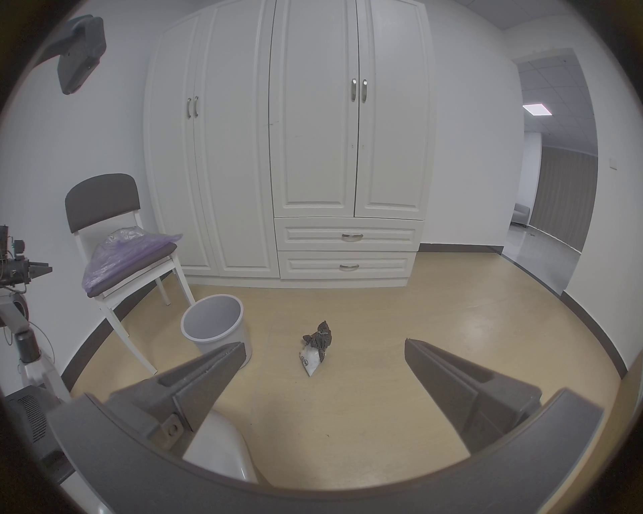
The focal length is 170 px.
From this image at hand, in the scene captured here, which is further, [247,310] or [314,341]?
[247,310]

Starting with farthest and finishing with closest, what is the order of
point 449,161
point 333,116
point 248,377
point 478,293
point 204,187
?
1. point 449,161
2. point 478,293
3. point 204,187
4. point 333,116
5. point 248,377

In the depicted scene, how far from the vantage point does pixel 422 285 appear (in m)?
1.088

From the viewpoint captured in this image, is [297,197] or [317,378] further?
[297,197]

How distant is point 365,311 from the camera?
88.6cm

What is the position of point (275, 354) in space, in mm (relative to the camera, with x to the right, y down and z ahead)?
(-192, 402, 647)

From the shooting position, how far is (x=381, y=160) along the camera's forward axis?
2.372ft

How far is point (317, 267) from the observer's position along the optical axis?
979 mm

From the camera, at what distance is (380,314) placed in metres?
0.865

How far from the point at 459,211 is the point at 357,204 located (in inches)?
51.66

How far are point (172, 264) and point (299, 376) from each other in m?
0.666

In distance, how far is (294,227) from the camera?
86.8cm

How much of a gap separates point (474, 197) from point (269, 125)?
6.089 feet

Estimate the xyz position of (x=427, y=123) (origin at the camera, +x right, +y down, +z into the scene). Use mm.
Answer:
(512, -649, 622)

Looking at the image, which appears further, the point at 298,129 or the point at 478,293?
the point at 478,293

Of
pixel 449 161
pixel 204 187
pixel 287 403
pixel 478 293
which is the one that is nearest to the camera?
pixel 287 403

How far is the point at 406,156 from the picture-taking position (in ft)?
2.322

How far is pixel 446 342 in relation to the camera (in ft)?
2.172

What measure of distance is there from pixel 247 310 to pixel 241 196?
1.962 ft

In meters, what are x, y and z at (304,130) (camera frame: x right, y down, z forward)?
(-0.078, -0.566, 0.658)

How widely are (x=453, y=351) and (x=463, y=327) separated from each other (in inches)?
7.87

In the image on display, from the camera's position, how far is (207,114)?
0.584 m

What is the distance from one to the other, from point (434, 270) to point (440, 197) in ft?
2.182
